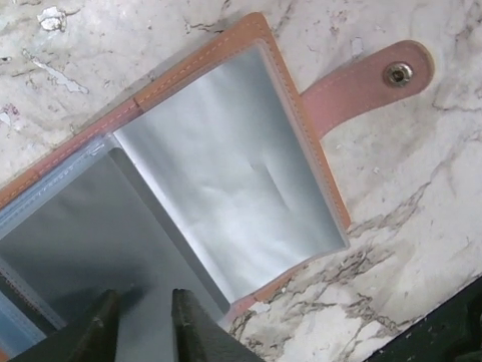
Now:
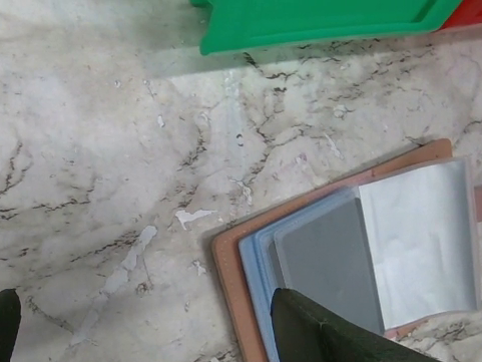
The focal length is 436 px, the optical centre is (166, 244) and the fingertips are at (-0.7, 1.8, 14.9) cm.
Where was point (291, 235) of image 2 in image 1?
[10, 237]
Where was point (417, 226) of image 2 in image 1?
[230, 160]
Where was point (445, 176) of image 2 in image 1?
[241, 81]
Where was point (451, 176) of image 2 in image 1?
[249, 78]
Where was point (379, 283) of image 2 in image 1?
[198, 250]
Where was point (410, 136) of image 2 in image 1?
[199, 24]
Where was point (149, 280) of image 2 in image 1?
out of view
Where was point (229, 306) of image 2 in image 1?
out of view
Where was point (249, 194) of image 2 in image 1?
out of view
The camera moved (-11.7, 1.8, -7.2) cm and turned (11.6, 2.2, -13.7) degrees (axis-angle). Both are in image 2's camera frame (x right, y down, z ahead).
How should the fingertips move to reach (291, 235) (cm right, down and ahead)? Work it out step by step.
In image 1: (10, 237)
Lens distortion: small
With the camera's turn undone = (10, 237) rotated by (-11.6, -2.2, 13.7) degrees = (-15, 286)
Shift in x = -15 - 291 = -306 px
Pixels from centre = -15 - 166 = -181 px
Depth = (focal length * move right - pixels from centre * move ahead) / shift = (436 * (-11.7) - (-181) * (-7.2)) / (-306) = (-5101.2 - 1303.2) / (-306) = -6404.4 / (-306) = 20.9 cm
Right of the camera = (x - centre x) * depth / focal length = (291 - 166) * 20.9 / 436 = 6.0 cm
Down from the camera = (y - centre y) * depth / focal length = (235 - 244) * 20.9 / 436 = -0.4 cm
Offset = (right, down, depth) - fingertips = (6.0, -0.4, 20.9) - (-0.7, 1.8, 14.9) = (6.7, -2.2, 6.0) cm
Would the fingertips close on that exact spot? no
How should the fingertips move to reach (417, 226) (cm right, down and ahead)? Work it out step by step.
In image 1: (230, 160)
Lens distortion: small
With the camera's turn undone = (230, 160) rotated by (-11.6, -2.2, 13.7) degrees = (220, 264)
Shift in x = 220 - 417 = -197 px
Pixels from centre = 220 - 166 = 54 px
Depth = (focal length * move right - pixels from centre * move ahead) / shift = (436 * (-11.7) - 54 * (-7.2)) / (-197) = (-5101.2 - (-388.8)) / (-197) = -4712.4 / (-197) = 23.9 cm
Right of the camera = (x - centre x) * depth / focal length = (417 - 166) * 23.9 / 436 = 13.8 cm
Down from the camera = (y - centre y) * depth / focal length = (226 - 244) * 23.9 / 436 = -1.0 cm
Offset = (right, down, depth) - fingertips = (13.8, -1.0, 23.9) - (-0.7, 1.8, 14.9) = (14.5, -2.8, 9.0) cm
Would the fingertips close on that exact spot? no
